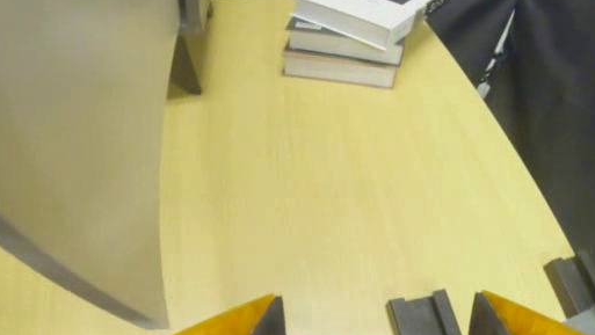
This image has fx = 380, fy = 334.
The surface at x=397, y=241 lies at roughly 38.0 cm from the camera.
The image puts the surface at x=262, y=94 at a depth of 53.2 cm.
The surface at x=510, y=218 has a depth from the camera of 37.9 cm.
